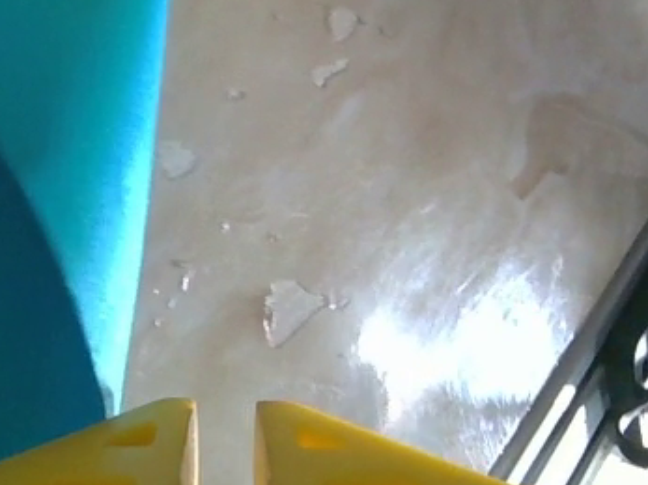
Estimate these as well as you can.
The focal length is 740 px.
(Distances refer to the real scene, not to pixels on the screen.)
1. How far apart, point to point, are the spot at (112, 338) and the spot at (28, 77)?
around 4 cm
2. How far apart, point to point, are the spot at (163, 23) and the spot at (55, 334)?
around 5 cm
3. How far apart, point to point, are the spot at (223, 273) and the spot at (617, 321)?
around 20 cm
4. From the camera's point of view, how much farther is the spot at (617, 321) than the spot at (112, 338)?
around 18 cm
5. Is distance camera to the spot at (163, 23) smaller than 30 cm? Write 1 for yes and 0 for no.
1
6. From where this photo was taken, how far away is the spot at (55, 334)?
around 10 cm
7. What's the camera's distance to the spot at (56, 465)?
around 7 cm
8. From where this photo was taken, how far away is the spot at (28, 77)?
around 9 cm
